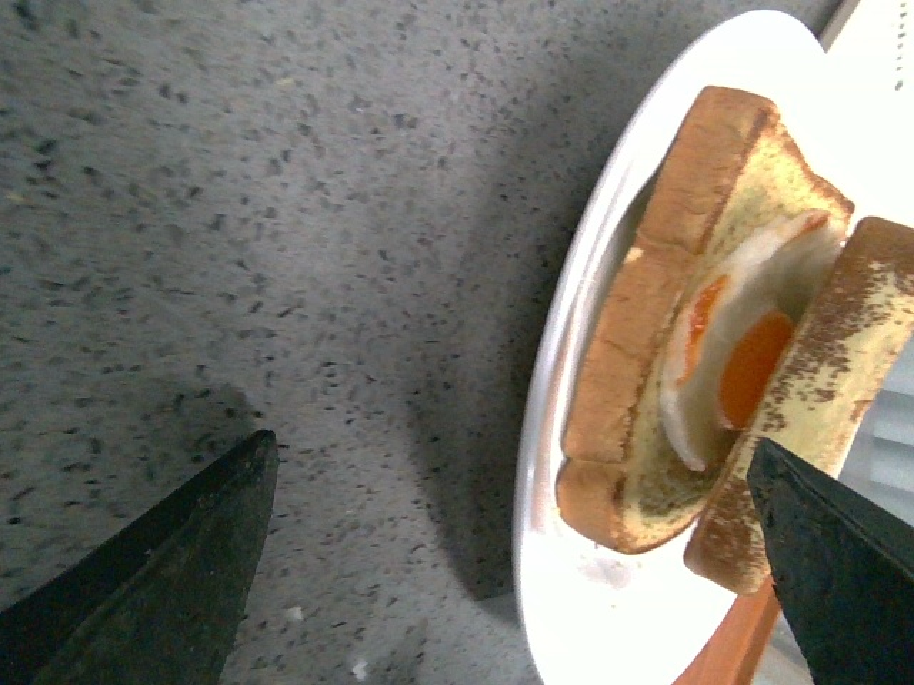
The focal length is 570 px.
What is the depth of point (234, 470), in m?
0.086
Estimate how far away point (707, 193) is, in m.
0.140
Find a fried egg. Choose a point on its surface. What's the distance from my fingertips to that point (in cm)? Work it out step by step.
Where the fingertips would meet: pixel (514, 454), depth: about 10.2 cm
Fried egg: pixel (743, 364), depth: about 15.5 cm
Forward = object depth - fingertip depth = 15.5 - 10.2 = 5.3 cm
Right of the fingertips: about 6.8 cm
Down from the fingertips: about -1.5 cm
Total distance = sqrt(forward^2 + right^2 + down^2) = sqrt(5.3^2 + 6.8^2 + (-1.5)^2) = 8.8 cm
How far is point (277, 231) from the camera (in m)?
0.099
